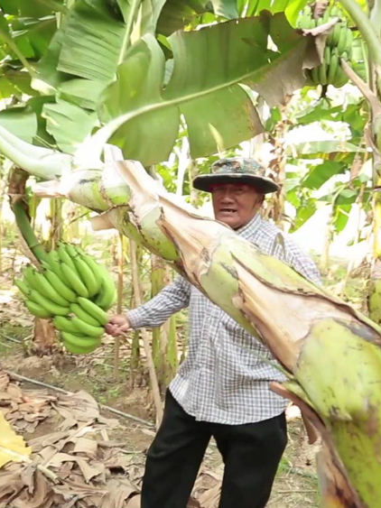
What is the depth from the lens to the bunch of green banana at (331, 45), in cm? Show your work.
Edges: (322, 16), (322, 87)
Real span across the line of sight: about 31.3 cm
Span in the image = 87 - 16 = 71 px
Focal length: about 490 px
Depth = focal length * real span / span in the image = 490 * 31.3 / 71 = 216.0 cm
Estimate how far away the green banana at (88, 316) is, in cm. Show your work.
Edges: (70, 305), (103, 326)
Real span across the line of sight: about 13.7 cm
Span in the image = sqrt((103 - 70)^2 + (326 - 305)^2) = 39 px
Depth = focal length * real span / span in the image = 490 * 13.7 / 39 = 172.1 cm
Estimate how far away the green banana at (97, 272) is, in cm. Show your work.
Edges: (84, 254), (105, 286)
Real span across the line of sight: about 14.3 cm
Span in the image = sqrt((105 - 84)^2 + (286 - 254)^2) = 38 px
Depth = focal length * real span / span in the image = 490 * 14.3 / 38 = 184.4 cm
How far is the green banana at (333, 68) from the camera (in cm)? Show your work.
Edges: (335, 48), (332, 84)
Real span across the line of sight: about 15.7 cm
Span in the image = sqrt((335 - 332)^2 + (84 - 48)^2) = 36 px
Depth = focal length * real span / span in the image = 490 * 15.7 / 36 = 213.7 cm
